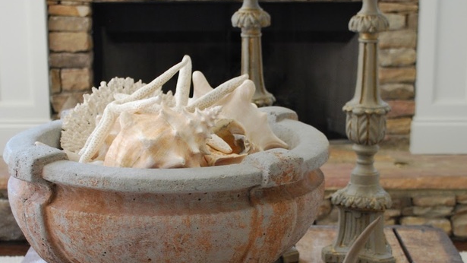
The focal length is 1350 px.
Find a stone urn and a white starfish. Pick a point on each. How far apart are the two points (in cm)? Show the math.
Stone urn: pixel (168, 245), depth: about 149.4 cm
White starfish: pixel (153, 102), depth: about 154.8 cm
Gap in the image plane: about 16.3 cm
Depth gap = 154.8 - 149.4 = 5.4 cm
Distance = sqrt(gap in the image plane^2 + depth gap^2) = sqrt(16.3^2 + 5.4^2) = 17.2 cm
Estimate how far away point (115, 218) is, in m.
1.486
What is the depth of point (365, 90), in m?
1.935
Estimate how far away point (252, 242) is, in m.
1.530
